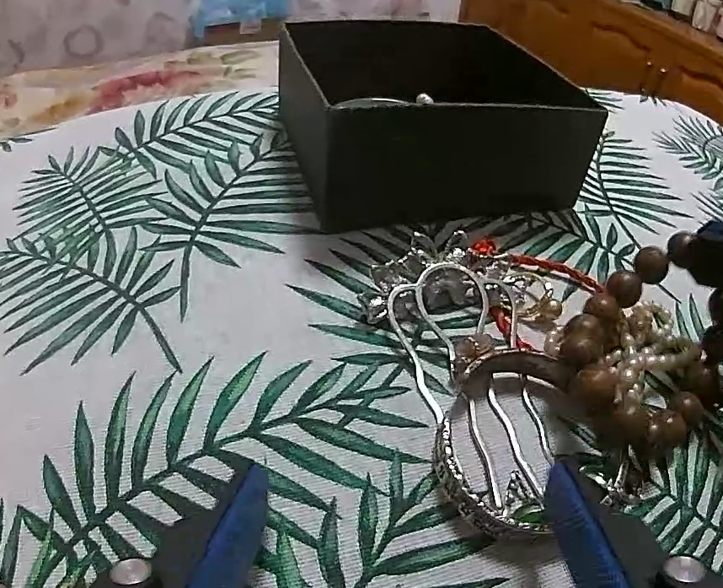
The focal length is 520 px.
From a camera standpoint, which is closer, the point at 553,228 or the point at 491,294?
the point at 491,294

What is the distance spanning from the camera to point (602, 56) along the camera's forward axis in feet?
4.66

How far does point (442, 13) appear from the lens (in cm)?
207.6

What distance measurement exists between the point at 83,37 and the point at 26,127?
3.379ft

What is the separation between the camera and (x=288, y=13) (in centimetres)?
181.2

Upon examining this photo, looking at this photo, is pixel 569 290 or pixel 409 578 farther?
pixel 569 290

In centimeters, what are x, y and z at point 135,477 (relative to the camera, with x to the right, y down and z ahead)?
(-6.6, 5.1, 13.2)

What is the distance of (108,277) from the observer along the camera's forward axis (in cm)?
19.0

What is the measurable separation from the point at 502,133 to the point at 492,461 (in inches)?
5.04

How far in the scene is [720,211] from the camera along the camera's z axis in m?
0.27

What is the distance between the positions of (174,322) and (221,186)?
8.7 cm

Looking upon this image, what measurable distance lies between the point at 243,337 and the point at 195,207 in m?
0.08

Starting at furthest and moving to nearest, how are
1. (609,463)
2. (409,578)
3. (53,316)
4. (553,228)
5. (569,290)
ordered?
(553,228), (569,290), (53,316), (609,463), (409,578)

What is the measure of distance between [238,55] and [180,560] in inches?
52.35

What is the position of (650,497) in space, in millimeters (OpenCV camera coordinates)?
(89, 62, 134)

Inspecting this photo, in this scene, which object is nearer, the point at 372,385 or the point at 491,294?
the point at 372,385

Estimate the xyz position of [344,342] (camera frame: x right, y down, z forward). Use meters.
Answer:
(-0.006, 0.016, 0.173)

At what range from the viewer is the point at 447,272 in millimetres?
184

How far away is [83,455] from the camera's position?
136mm

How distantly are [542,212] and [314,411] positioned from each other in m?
0.15

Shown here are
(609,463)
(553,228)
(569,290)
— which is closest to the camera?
(609,463)

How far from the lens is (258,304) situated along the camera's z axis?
18.4 centimetres

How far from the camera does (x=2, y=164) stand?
0.25 meters
